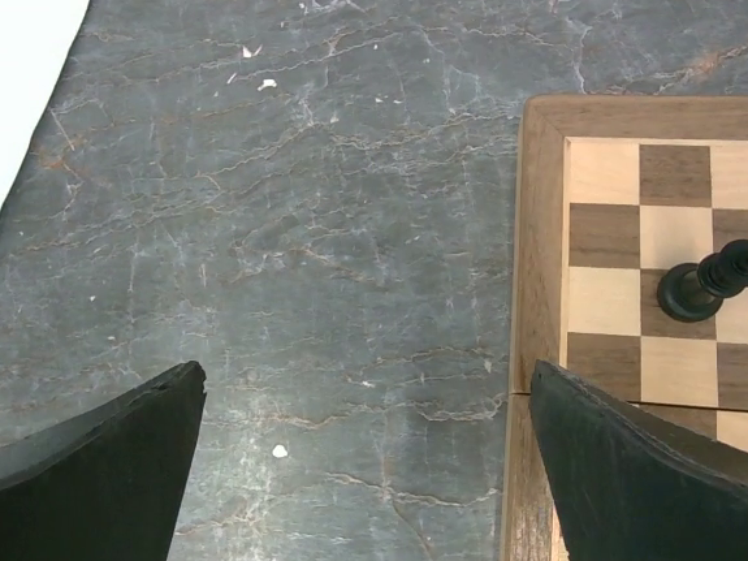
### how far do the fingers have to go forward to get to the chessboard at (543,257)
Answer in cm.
9.9 centimeters from the fingertips.

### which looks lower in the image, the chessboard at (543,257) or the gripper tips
The gripper tips are lower in the image.

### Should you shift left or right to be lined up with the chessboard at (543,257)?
Easy: right.

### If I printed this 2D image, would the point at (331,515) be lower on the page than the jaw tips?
Yes.

